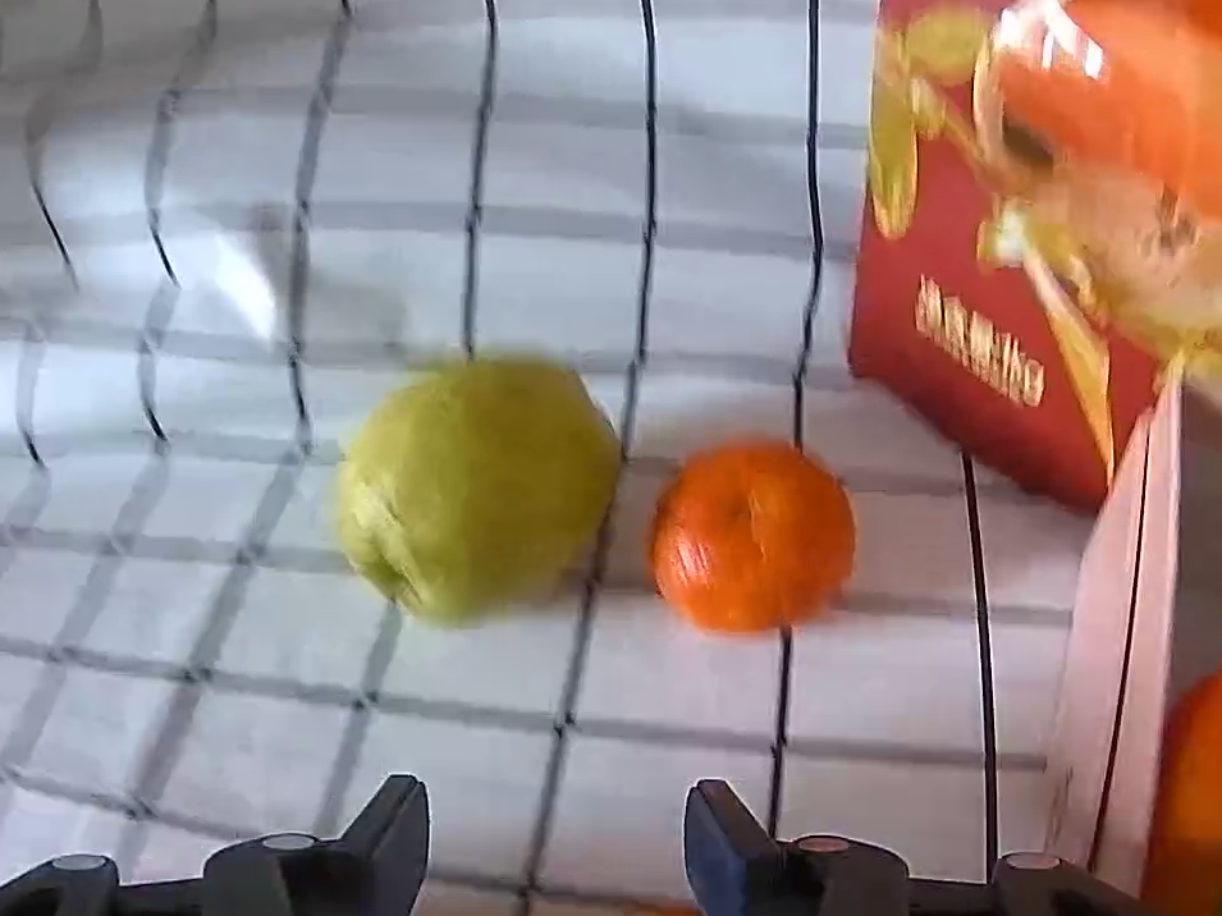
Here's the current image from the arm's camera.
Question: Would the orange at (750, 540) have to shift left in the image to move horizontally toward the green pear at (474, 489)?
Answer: Yes

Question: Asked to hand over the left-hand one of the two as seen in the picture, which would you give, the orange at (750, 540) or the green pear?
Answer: The green pear

